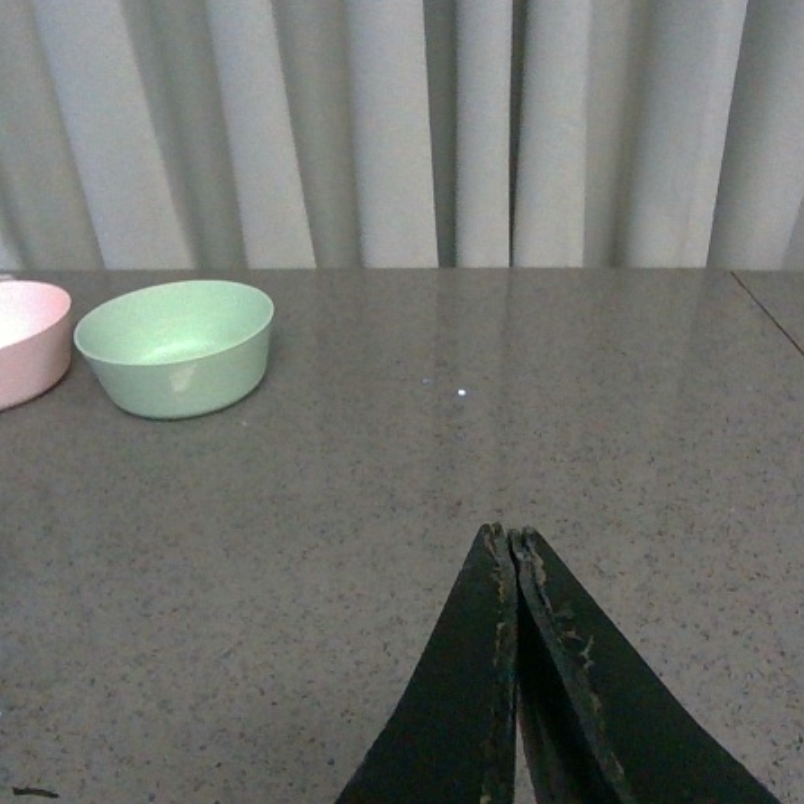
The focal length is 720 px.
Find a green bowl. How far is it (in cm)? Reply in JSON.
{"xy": [196, 328], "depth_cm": 49.5}
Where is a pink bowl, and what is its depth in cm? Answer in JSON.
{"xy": [4, 362], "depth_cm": 41.5}
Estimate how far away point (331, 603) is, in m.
0.30
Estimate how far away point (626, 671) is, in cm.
6.9
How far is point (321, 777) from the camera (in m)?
0.24
